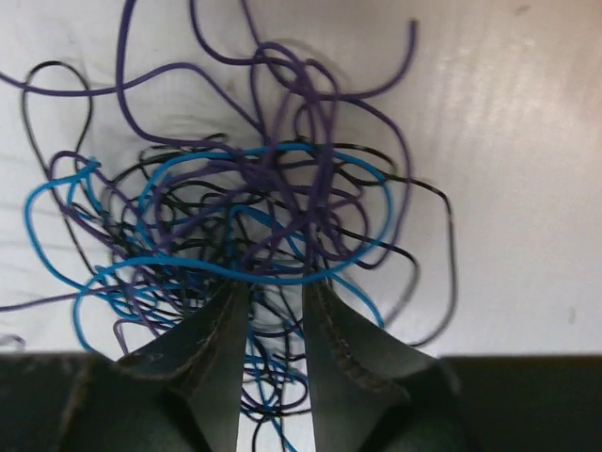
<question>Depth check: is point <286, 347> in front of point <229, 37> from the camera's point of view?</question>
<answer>no</answer>
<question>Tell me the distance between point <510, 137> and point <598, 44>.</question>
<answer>I'd say 3.1 centimeters.</answer>
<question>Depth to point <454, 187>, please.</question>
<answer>That's 13.6 centimeters.</answer>
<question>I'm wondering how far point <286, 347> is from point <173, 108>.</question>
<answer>Best guess: 10.4 centimeters.</answer>
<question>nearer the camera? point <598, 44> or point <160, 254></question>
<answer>Point <598, 44> sits closer.</answer>
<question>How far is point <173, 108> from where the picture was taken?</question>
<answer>It's roughly 13.8 centimeters from the lens.</answer>
